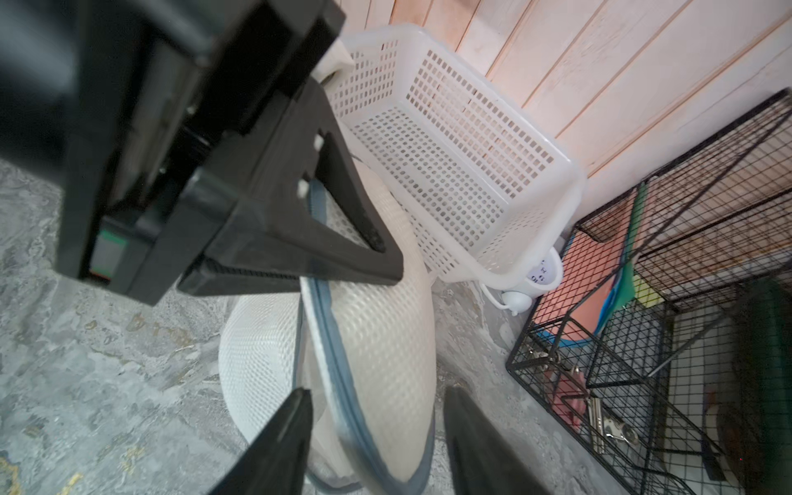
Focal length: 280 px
(1) how far sideways is the basket near (485,184) from the tool tip
Solution: Right: 17.4 cm
(2) By how much should the gripper move forward to bring its tips level with the basket near (485,184)?
Solution: ~39.9 cm
